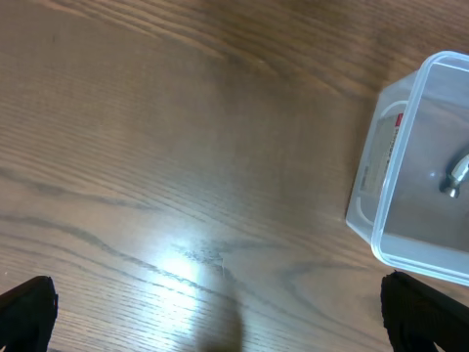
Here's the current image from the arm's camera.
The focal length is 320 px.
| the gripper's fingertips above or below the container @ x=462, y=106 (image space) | below |
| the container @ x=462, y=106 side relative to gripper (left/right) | right |
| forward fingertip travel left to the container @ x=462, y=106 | 28.5 cm |
